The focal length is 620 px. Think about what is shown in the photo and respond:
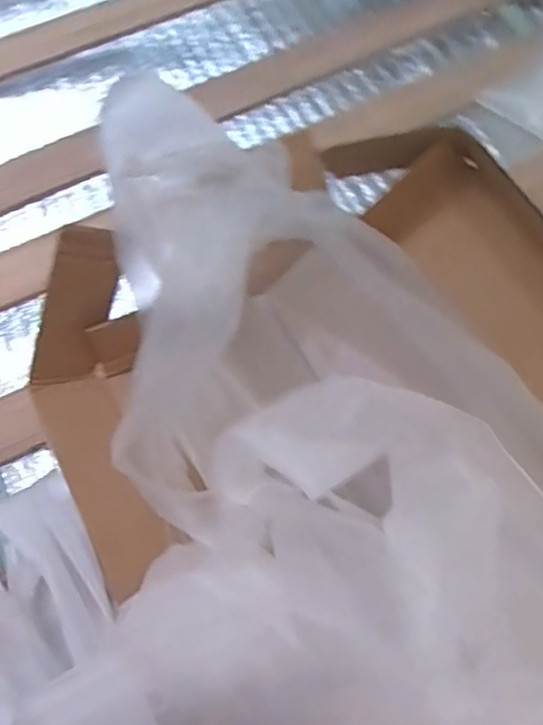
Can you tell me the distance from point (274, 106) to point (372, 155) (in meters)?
0.22

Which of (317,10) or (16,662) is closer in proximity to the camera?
(16,662)

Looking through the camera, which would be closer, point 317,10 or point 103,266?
point 103,266

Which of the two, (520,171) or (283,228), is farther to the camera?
(520,171)

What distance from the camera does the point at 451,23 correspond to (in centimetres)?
96.5

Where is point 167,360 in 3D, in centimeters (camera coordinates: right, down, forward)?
(-9.6, -0.1, 59.3)

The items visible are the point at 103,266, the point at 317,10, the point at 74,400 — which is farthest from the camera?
the point at 317,10

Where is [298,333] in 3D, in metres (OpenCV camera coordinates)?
(0.035, -0.035, 0.764)

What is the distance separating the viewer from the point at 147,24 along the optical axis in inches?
38.30

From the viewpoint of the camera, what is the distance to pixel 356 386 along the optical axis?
555mm

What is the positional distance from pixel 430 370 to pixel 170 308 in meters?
0.29

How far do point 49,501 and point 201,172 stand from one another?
0.39 metres

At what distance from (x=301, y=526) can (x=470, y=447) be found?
0.594 ft

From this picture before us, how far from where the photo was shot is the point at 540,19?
908 millimetres

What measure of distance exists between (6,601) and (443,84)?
0.85 m

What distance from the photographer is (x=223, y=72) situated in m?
0.96

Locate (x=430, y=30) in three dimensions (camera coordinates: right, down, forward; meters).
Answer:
(0.249, -0.517, 0.967)

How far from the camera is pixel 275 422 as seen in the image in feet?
1.88

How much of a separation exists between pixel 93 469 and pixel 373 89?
2.169ft

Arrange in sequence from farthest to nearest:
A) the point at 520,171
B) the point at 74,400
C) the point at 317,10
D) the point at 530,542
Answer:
1. the point at 317,10
2. the point at 520,171
3. the point at 74,400
4. the point at 530,542

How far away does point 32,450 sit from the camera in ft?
2.47

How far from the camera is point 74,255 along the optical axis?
652 millimetres

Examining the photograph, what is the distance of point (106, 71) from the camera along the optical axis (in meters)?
0.97
